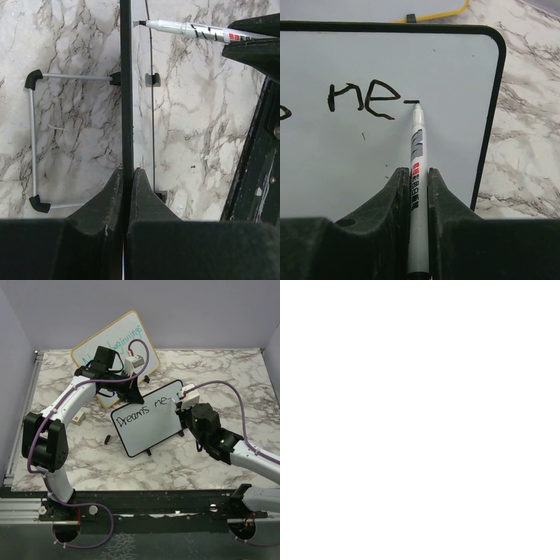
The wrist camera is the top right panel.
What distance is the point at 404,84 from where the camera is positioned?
0.186 m

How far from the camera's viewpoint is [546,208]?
334 mm

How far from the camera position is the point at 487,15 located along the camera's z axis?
18.09 inches

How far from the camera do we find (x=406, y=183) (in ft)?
0.408

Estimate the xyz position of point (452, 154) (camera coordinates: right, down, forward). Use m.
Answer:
(0.030, 0.014, 0.229)

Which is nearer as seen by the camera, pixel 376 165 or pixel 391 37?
pixel 391 37

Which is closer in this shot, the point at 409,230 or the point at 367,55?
the point at 409,230

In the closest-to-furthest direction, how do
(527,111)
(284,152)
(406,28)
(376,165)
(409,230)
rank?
(409,230), (406,28), (284,152), (376,165), (527,111)

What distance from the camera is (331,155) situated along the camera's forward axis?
20.9cm

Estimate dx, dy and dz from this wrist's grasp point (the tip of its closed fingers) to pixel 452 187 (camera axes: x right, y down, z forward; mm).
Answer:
(33, 28, 104)

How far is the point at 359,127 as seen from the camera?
199 mm

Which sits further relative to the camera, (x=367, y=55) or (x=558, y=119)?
(x=558, y=119)

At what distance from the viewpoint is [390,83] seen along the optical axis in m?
0.184

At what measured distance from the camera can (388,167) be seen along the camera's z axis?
0.740ft

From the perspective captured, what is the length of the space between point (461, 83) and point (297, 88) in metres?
0.117

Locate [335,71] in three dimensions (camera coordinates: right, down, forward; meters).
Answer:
(-0.057, -0.047, 0.174)

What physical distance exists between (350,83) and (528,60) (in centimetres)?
36.0

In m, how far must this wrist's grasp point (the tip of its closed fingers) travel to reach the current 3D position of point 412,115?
0.065

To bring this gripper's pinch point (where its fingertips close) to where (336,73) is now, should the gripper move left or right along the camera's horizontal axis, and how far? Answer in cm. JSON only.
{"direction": "left", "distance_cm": 5.7}

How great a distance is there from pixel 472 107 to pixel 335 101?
0.348 feet

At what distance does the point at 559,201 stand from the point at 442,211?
1.064ft

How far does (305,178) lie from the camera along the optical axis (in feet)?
0.714

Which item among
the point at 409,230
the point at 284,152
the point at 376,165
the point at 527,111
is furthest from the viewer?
the point at 527,111

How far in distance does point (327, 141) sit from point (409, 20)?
26.6 cm

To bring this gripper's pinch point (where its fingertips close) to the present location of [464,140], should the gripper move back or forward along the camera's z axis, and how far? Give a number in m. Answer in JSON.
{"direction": "forward", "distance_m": 0.072}

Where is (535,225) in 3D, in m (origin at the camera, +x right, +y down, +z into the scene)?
(0.015, 0.011, 0.032)

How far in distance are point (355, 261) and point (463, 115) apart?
171 millimetres
